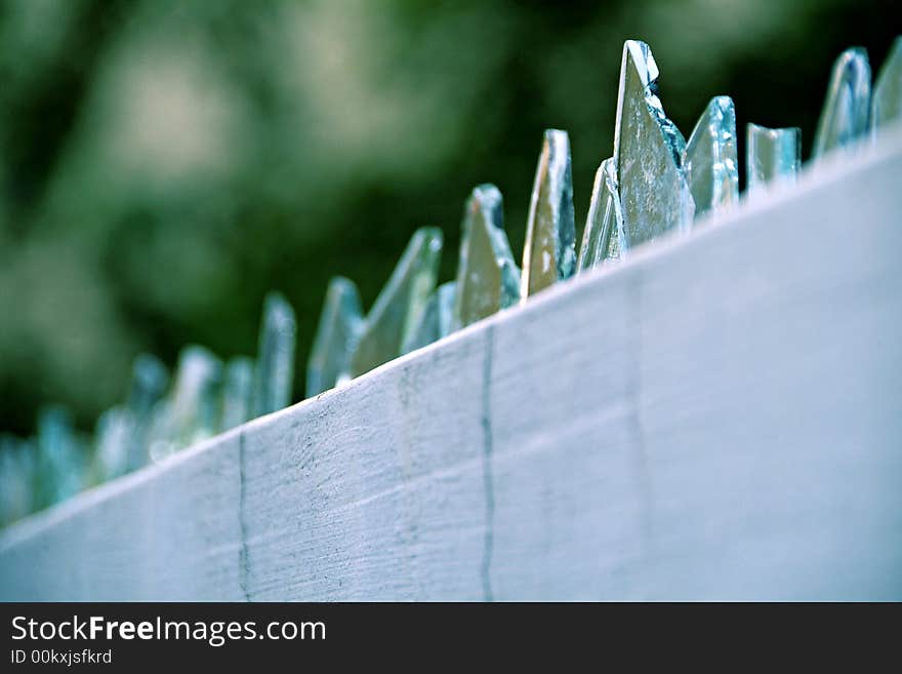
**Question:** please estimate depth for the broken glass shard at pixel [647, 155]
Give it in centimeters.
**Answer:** 74.4cm.

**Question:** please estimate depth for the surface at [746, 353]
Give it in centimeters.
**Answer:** 59.9cm.

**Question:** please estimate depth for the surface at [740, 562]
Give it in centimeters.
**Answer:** 60.2cm.

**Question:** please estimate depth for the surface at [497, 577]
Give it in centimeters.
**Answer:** 71.3cm.

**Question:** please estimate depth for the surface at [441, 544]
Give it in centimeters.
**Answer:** 75.9cm.

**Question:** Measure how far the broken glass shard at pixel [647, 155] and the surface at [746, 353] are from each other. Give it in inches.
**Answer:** 6.6in.

